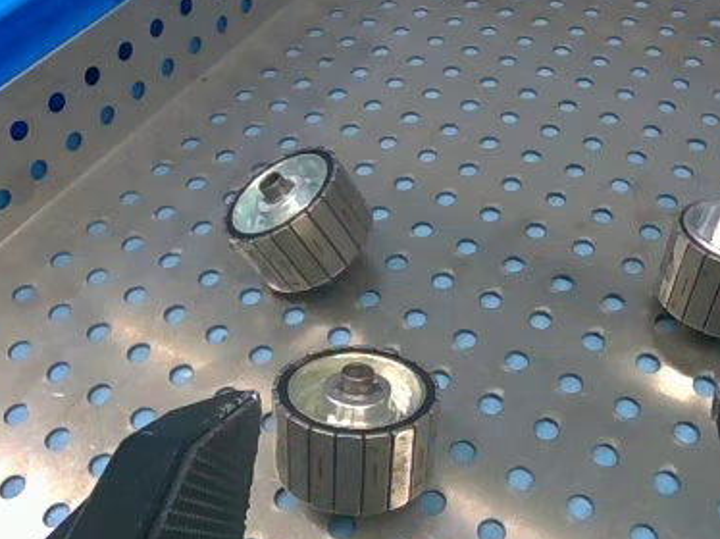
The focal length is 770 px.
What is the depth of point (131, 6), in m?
0.262
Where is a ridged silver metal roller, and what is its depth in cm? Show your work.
Pixel: (299, 218)
Opposite edges: (252, 263), (348, 177)
Apparent span = sqrt((348 - 252)^2 + (263 - 177)^2) = 129 px
True span ≈ 3.8 cm
Distance = focal length * true span / apparent span = 770 * 3.8 / 129 = 22.7 cm
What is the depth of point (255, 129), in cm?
29.2
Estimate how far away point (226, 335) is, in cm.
23.3
